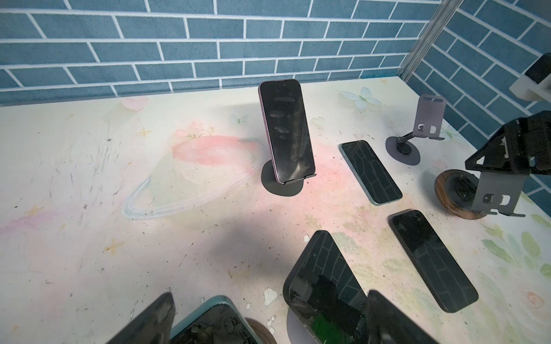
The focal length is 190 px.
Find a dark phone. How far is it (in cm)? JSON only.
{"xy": [280, 95], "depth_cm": 29.7}
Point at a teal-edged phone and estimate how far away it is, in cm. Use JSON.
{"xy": [215, 324], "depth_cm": 13.1}
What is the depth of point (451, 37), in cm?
56.3
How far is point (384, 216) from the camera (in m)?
0.361
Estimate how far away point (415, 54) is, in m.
0.636
